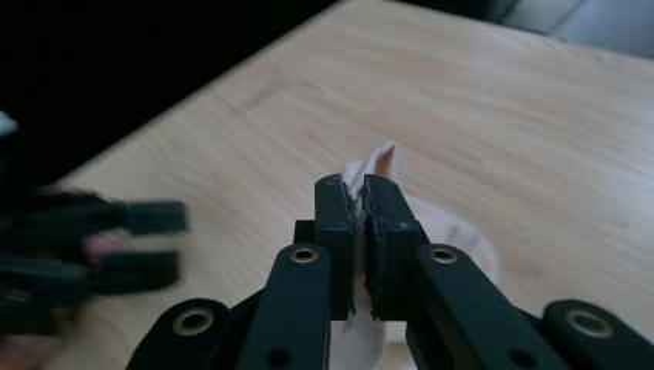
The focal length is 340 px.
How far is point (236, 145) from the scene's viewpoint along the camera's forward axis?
1.068ft

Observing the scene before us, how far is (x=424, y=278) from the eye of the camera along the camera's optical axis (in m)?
0.07

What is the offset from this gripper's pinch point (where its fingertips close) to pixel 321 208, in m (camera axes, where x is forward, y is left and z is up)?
(-0.026, 0.010, 0.000)

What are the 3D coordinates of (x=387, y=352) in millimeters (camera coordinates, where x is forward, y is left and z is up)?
(189, -35, -95)

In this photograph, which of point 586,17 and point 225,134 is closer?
point 225,134

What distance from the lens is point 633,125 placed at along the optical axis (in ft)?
0.84

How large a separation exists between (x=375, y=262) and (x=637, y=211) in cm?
23.1

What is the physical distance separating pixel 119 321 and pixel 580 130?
37.3cm

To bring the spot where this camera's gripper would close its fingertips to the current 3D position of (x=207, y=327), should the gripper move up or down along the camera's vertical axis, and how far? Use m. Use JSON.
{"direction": "down", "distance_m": 0.017}

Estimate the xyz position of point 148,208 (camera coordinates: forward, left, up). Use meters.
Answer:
(0.220, 0.117, -0.016)

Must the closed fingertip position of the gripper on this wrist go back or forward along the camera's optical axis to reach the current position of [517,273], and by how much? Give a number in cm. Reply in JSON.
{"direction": "forward", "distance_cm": 9.1}

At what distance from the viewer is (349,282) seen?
0.08 m

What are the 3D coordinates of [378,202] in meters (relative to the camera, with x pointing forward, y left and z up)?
(0.088, -0.014, -0.005)

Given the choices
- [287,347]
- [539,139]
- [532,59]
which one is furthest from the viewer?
[532,59]

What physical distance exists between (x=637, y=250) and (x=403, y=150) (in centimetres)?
16.3

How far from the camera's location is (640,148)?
243mm

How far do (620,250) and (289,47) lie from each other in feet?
1.26

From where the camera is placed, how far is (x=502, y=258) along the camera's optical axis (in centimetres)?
21.1

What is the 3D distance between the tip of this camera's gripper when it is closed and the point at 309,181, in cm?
16.9

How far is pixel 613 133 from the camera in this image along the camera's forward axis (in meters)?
0.26

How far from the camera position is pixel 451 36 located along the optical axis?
37.8cm

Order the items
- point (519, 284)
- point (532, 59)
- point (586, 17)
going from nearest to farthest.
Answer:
point (519, 284), point (532, 59), point (586, 17)

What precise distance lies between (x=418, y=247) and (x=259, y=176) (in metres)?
0.23

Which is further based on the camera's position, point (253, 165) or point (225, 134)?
point (225, 134)

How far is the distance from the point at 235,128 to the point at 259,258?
0.508 ft

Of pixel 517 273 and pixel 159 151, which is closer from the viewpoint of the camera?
pixel 517 273

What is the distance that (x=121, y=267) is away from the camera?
0.17 m
